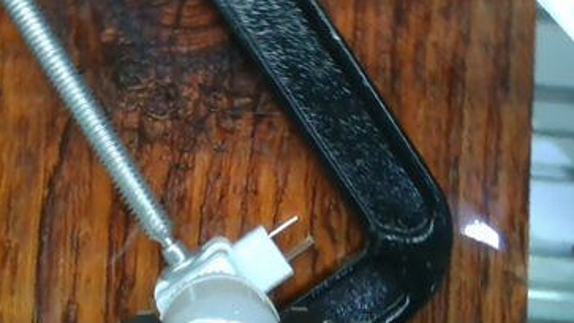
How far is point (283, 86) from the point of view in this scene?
0.35m

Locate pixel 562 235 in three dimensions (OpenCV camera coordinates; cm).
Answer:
(14.0, 3.7, 37.9)

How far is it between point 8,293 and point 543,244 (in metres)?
0.27

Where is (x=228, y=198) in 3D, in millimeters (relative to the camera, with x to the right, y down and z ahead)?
(-30, 19, 366)

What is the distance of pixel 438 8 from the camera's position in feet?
1.21

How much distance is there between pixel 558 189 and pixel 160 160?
204 millimetres

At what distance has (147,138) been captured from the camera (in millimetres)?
361

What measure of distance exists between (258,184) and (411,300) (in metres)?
0.09

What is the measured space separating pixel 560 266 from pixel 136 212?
0.22 metres

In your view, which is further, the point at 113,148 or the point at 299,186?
the point at 299,186

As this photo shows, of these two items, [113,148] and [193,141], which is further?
[193,141]

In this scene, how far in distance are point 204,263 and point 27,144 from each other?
113 mm

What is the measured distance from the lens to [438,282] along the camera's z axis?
362 millimetres

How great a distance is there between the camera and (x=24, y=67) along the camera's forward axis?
35.4 cm

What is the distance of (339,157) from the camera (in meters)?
0.36

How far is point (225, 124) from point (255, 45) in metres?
0.04

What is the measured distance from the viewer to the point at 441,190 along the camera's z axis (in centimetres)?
36.4

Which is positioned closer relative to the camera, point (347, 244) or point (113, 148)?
point (113, 148)

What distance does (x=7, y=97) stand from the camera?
355 millimetres

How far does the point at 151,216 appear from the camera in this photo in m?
0.34

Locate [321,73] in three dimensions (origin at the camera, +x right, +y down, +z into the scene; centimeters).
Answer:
(1.7, -4.4, 35.6)
